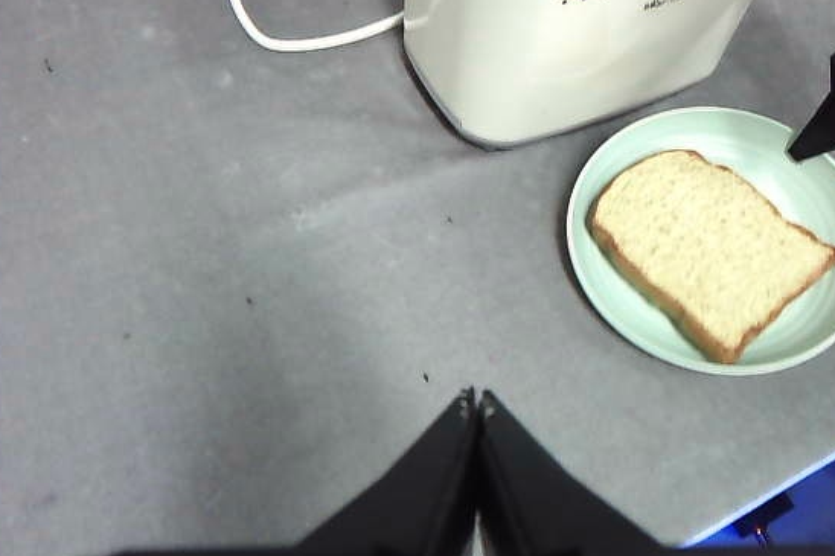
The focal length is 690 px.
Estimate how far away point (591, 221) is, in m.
0.48
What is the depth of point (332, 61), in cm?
55.9
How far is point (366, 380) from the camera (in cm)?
42.6
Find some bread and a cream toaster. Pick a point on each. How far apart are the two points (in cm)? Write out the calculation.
Bread: at (680, 223), depth ≈ 48.6 cm
Cream toaster: at (553, 20), depth ≈ 41.4 cm
Offset in the image plane ≈ 15.1 cm
Depth offset = 48.6 - 41.4 = 7.2 cm
Distance = √(offset in the image plane² + depth offset²) = √(15.1² + 7.2²) = 16.7 cm
